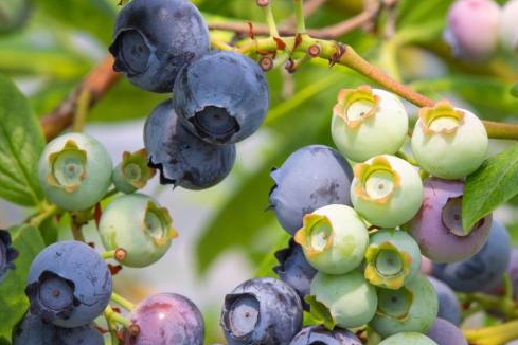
**So how far away from us is pixel 358,273 in this picture (cm)? Leave out the unit.**
21.4

**Work out how far the unripe green blueberry near 449,141 is from the camera's viewpoint. (in cm) Leave out the unit.**
20.8

**Checking: how far is pixel 321,234 from my camera right now (cm)? Leave out the unit.**
20.9

**camera to pixel 436,242 distance pls
(in cm) Leave out the unit.**
21.5

**So how far away from us is pixel 416,310 in this picture (cm)? Leave out the unit.**
21.7

